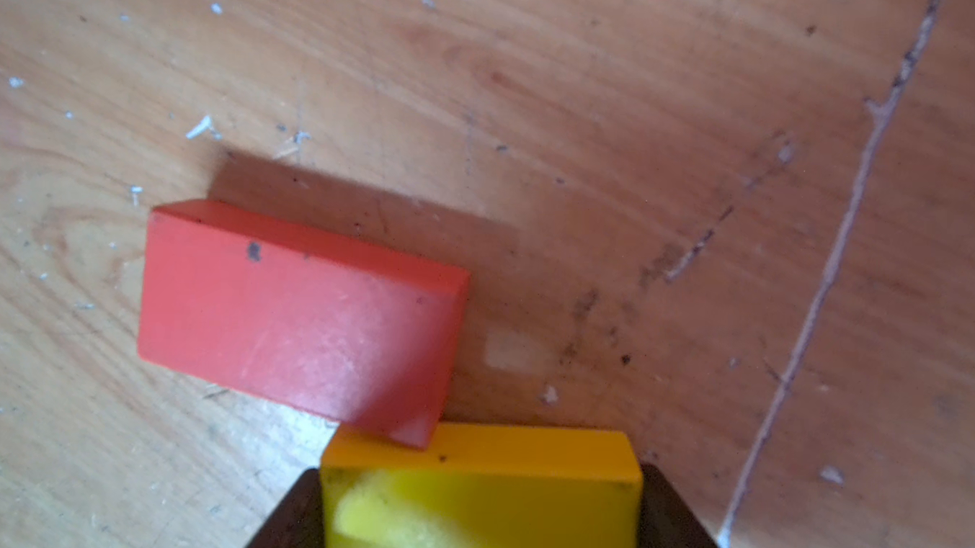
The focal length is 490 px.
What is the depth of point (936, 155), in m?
0.086
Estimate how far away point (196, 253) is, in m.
0.092
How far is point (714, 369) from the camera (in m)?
0.095
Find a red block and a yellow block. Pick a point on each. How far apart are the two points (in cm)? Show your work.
Red block: pixel (300, 312), depth ~ 9.0 cm
Yellow block: pixel (479, 521), depth ~ 8.4 cm
Offset across the image ~ 4.6 cm
Depth offset = 9.0 - 8.4 = 0.6 cm
Total distance = sqrt(offset across the image**2 + depth offset**2) = sqrt(4.6**2 + 0.6**2) = 4.6 cm
